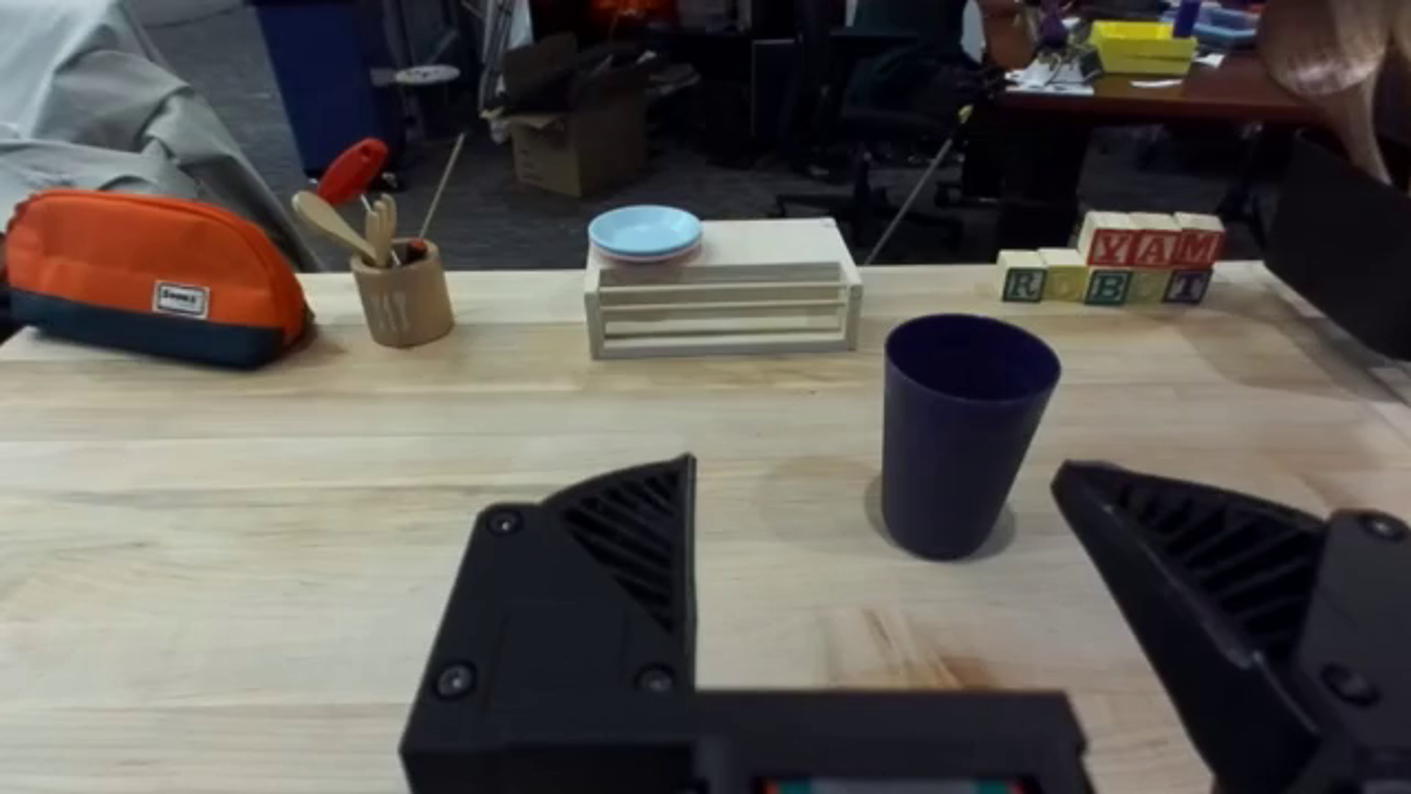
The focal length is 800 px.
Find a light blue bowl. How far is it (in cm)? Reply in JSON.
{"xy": [644, 230], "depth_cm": 56.3}
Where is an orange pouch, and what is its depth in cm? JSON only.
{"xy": [148, 274], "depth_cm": 53.6}
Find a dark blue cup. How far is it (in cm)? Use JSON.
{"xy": [973, 367], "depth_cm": 39.5}
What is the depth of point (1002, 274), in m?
0.61
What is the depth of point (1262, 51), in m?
0.49
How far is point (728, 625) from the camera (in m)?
0.37
